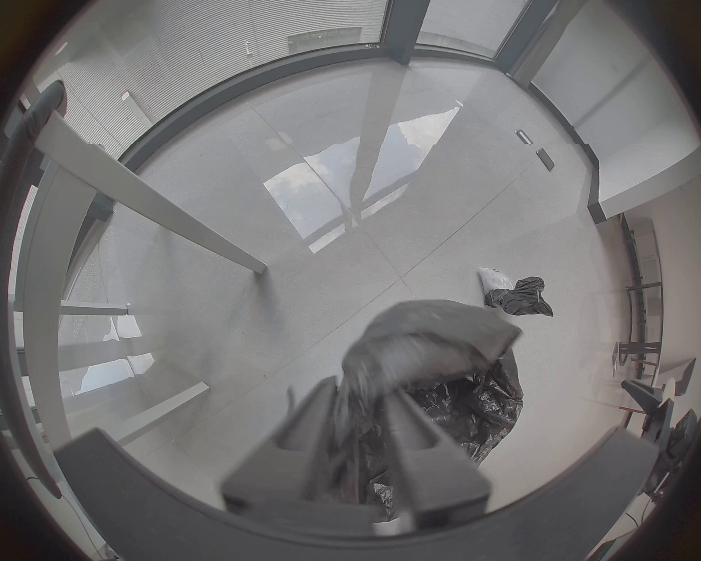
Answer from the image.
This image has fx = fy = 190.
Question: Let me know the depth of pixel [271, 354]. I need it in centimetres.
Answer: 38.0 centimetres or so.

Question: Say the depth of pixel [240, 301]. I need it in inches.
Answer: 15.3 inches from the camera.

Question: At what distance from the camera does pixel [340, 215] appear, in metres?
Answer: About 0.434 metres from the camera.

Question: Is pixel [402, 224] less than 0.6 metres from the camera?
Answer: yes

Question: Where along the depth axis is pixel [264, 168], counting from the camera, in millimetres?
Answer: Maybe 433 millimetres.

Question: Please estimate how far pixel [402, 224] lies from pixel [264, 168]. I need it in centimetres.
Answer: That's roughly 39.2 centimetres.

